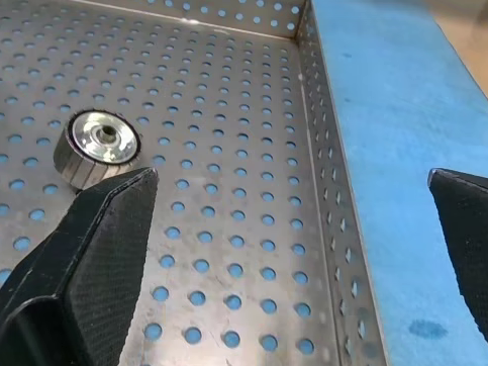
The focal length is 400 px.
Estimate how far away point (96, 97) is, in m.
0.24
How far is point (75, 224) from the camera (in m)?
0.07
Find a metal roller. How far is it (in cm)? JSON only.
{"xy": [98, 146], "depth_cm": 17.5}
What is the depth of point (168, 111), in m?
0.24
